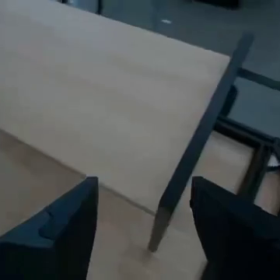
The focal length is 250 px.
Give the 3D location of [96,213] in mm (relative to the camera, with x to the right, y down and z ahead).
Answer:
(-16, 27, 91)

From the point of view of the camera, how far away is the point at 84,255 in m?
0.077

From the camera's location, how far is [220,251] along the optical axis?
7.9 centimetres

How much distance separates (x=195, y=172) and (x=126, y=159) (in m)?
0.186

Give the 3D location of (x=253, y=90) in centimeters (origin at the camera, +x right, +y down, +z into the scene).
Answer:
(64.1, -28.2, 149.4)

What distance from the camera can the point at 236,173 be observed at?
38.6 cm

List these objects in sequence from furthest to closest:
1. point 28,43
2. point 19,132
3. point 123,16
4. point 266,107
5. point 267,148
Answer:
point 123,16
point 266,107
point 267,148
point 28,43
point 19,132

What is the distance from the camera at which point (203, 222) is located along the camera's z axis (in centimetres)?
9.0

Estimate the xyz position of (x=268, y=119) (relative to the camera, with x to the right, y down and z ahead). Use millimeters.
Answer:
(680, -105, 1397)

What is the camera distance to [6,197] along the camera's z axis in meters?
0.346

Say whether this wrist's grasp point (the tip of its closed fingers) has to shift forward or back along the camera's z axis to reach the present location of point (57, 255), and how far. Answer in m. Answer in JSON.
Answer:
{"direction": "back", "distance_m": 0.056}

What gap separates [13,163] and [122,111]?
0.742 feet

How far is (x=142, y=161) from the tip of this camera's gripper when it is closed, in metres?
0.115

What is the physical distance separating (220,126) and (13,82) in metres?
0.303

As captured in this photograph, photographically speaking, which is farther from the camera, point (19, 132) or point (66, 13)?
point (66, 13)

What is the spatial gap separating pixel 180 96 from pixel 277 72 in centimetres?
155.6

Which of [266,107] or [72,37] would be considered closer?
[72,37]

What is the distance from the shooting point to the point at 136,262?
1.035 ft

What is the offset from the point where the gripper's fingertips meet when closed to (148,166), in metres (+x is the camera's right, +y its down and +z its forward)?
(0.006, 0.005, 0.114)

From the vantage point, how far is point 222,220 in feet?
0.253

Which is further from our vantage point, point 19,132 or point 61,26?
point 61,26

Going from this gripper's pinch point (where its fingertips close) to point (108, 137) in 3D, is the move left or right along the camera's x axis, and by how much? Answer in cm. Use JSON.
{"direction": "left", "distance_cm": 3.1}

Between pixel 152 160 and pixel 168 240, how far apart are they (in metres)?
0.156

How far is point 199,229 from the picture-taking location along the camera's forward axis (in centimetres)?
9.3

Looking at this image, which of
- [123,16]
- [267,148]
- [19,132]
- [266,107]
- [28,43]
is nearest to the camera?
[19,132]

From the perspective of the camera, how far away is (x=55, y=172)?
37.0cm

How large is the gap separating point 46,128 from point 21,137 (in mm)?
25
